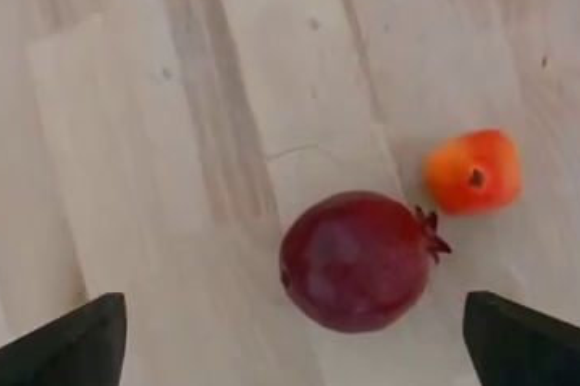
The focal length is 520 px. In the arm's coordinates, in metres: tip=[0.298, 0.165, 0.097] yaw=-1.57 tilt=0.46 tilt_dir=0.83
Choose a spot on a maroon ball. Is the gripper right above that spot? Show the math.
Maroon ball: at (359, 260)
Going straight down, the gripper lands at: (336, 275)
Gap right in the image ≈ 0.007 m
Gap up in the image ≈ 0.005 m
Image right, in the arm's axes = (cos(yaw), sin(yaw)) = (cos(-1.57), sin(-1.57)) = (0.001, -1.000)
Image up, in the arm's axes = (-sin(yaw), cos(yaw)) = (1.000, 0.001)
Move = gap right × image right + gap up × image up = 0.007 × (0.001, -1.000) + 0.005 × (1.000, 0.001) = (0.005, -0.007) m
New position = tip + move = (0.298, 0.165) + (0.005, -0.007) = (0.303, 0.158) m
Length of the move = √(0.005² + (-0.007)²) = 0.009 m
Lined up (within 0.02 m)? 0.009 < 0.02, so yes
